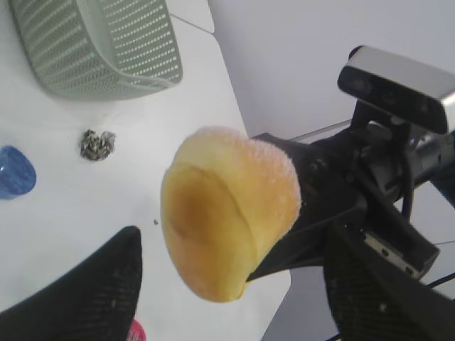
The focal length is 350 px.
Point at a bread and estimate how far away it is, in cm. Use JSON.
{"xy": [231, 191], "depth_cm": 13.5}
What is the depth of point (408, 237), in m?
0.196
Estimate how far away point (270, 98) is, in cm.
92.5
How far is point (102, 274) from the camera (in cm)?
8.7
